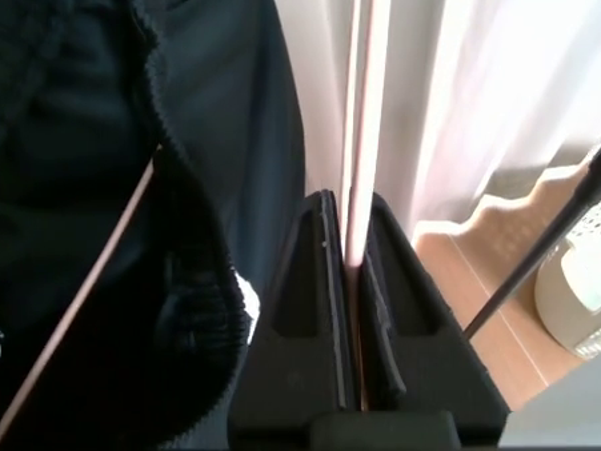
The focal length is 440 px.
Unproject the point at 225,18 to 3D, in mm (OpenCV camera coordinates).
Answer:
(-44, -121, 254)

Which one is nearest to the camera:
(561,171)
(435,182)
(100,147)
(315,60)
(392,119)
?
(100,147)

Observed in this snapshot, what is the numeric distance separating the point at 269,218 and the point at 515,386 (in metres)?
0.951

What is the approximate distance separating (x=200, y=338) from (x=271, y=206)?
165 mm

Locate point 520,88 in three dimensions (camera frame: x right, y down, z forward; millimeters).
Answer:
(406, -252, 795)

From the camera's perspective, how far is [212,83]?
0.258 meters

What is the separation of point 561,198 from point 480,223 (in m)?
0.253

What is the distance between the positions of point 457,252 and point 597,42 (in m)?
0.621

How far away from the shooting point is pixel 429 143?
812mm

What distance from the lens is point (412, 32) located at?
0.574 metres

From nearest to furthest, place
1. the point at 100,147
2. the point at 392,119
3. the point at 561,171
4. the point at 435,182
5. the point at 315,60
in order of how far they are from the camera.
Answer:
the point at 100,147 → the point at 315,60 → the point at 392,119 → the point at 435,182 → the point at 561,171

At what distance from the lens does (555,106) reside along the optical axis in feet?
3.029

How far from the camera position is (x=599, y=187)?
0.427 m

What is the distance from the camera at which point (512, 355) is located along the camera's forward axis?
1078 mm

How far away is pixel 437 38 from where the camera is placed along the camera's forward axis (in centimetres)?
57.6

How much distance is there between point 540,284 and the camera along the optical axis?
1071 millimetres

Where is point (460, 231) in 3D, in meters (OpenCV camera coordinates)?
(0.465, 0.017, 1.263)

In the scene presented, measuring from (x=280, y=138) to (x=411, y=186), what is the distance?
0.581 metres

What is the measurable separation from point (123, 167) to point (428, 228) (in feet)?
3.711

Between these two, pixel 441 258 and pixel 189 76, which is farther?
pixel 441 258

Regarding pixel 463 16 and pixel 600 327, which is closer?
pixel 463 16

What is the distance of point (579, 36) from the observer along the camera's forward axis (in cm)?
74.4
